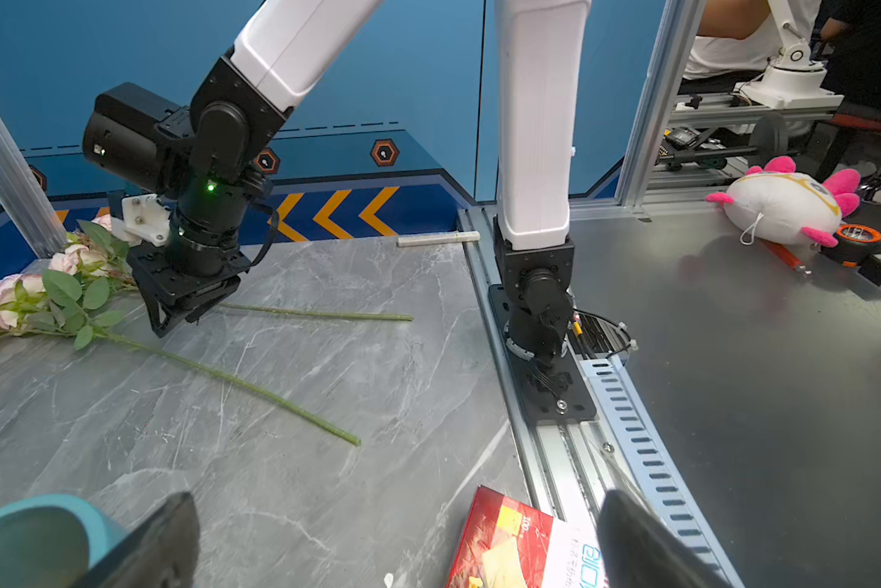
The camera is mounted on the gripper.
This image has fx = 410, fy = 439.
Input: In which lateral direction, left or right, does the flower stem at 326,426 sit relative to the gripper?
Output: Left.
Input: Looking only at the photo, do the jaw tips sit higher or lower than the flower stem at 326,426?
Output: Lower.
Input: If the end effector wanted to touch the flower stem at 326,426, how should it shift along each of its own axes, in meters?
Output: Left by 0.069 meters, down by 0.220 meters and forward by 0.246 meters.
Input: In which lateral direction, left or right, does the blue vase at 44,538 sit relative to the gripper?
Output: Left.
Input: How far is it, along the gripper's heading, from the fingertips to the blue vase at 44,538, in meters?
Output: 0.037 meters.
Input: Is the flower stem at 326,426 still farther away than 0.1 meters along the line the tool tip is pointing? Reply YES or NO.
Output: YES.
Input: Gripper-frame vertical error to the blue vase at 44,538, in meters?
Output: Down by 0.062 meters.
